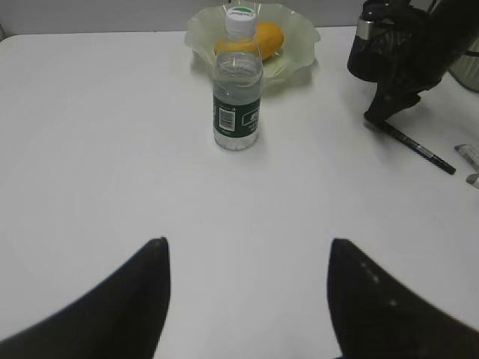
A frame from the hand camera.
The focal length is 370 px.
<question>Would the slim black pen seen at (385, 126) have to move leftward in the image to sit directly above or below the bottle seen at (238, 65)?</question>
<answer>Yes</answer>
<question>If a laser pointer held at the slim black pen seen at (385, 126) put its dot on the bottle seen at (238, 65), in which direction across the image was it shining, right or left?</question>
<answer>Left</answer>
